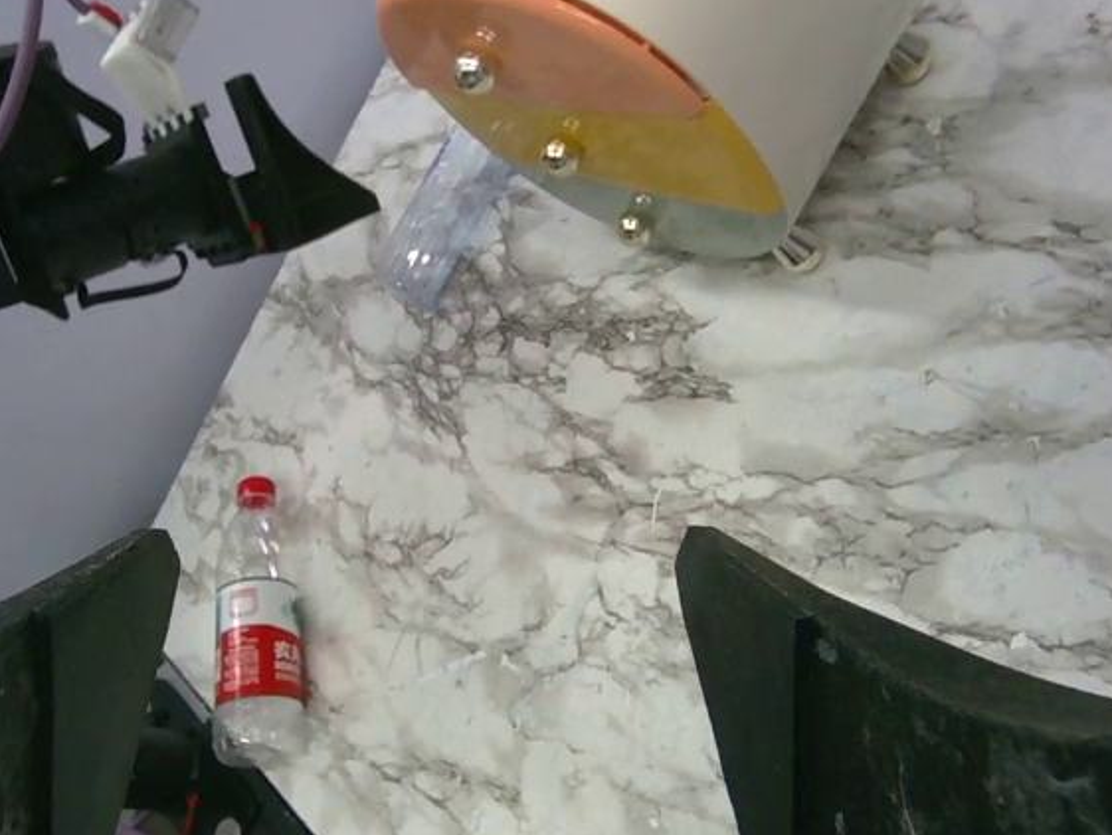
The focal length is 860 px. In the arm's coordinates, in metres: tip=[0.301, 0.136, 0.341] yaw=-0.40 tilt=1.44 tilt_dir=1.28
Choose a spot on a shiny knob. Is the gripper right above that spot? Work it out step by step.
Shiny knob: at (475, 80)
Going straight down, the gripper lands at: (928, 757)
Gap right in the picture ≈ -0.069 m
Gap up in the picture ≈ 0.286 m
Picture right, in the arm's axes = (cos(yaw), sin(yaw)) = (cos(-0.40), sin(-0.40)) = (0.921, -0.389)
Picture up, in the arm's axes = (-sin(yaw), cos(yaw)) = (0.389, 0.921)
Move = gap right · picture right + gap up · picture up = -0.069 · (0.921, -0.389) + 0.286 · (0.389, 0.921) = (0.048, 0.290) m
Target = tip + move = (0.301, 0.136) + (0.048, 0.290) = (0.349, 0.426) m
Distance to move = √(0.048² + 0.290²) = 0.294 m
Lined up (within 0.02 m)? 0.294 ≥ 0.02, so no
